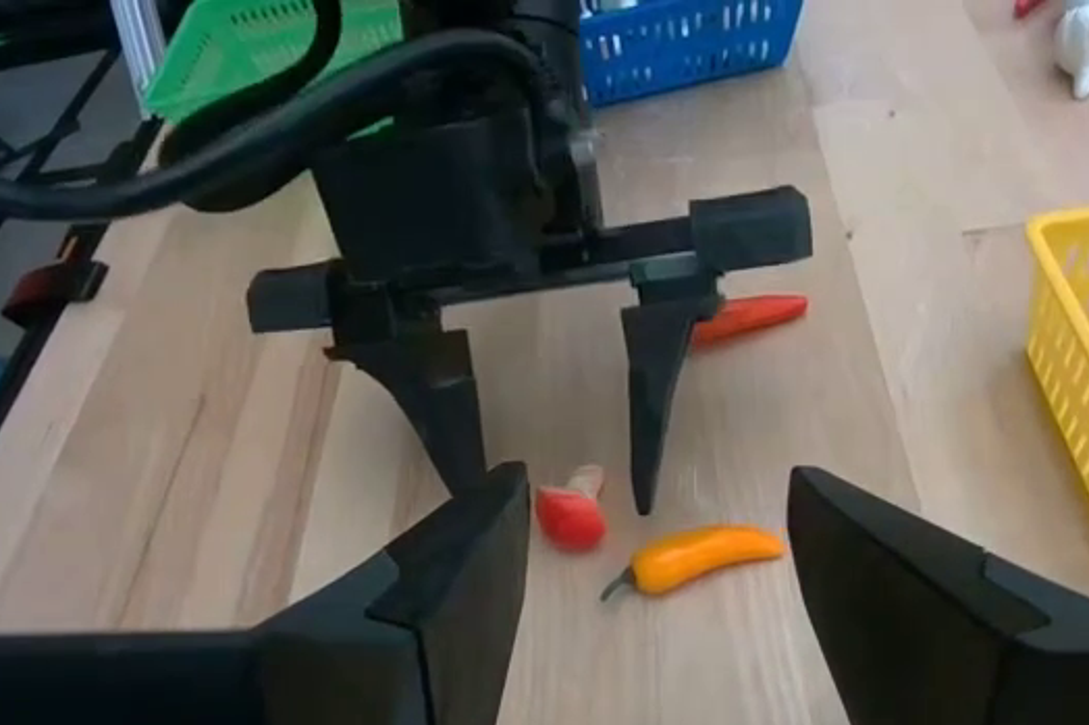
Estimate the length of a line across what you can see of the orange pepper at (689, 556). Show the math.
Real size ~ 5.6 cm
Endpoints: (613, 580), (770, 532)
Size in pixels = sqrt((770 - 613)**2 + (580 - 532)**2) = 164 px
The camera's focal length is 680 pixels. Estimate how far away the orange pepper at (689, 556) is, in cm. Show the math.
Depth = focal length * real size / size in pixels = 680 * 5.6 / 164 = 23.2 cm
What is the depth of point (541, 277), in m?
0.221
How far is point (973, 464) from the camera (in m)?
0.234
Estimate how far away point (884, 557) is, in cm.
7.7
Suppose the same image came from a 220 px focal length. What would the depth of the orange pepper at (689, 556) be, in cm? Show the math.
Depth = focal length * real size / size in pixels = 220 * 5.6 / 164 = 7.5 cm
